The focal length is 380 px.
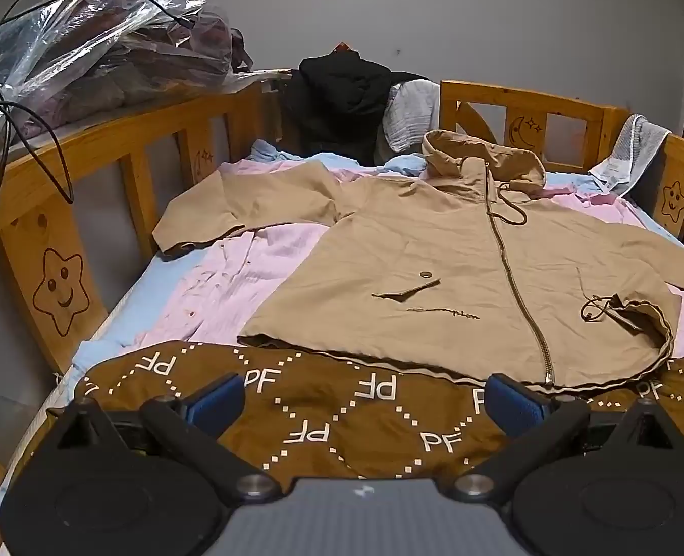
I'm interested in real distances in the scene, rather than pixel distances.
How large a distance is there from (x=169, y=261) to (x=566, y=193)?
894 millimetres

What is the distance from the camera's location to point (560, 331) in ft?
1.23

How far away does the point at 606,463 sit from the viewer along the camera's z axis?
0.173ft

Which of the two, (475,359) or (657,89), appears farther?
(657,89)

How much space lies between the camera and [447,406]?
0.972 ft

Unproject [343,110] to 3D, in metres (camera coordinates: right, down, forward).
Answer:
(-0.001, -0.553, 1.156)

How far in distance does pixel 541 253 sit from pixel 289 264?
0.40m

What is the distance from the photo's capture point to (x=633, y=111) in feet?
7.02

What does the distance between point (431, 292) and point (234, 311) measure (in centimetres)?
23.6

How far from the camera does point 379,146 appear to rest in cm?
135.4

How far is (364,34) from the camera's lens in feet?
7.20

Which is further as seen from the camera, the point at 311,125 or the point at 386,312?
the point at 311,125

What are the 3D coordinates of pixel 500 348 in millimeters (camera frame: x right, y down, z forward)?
(159, 71, 349)

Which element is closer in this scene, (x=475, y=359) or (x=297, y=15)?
(x=475, y=359)

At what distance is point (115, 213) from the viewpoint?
505 mm

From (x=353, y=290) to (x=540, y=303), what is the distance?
0.795 feet

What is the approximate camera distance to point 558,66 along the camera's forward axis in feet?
6.90
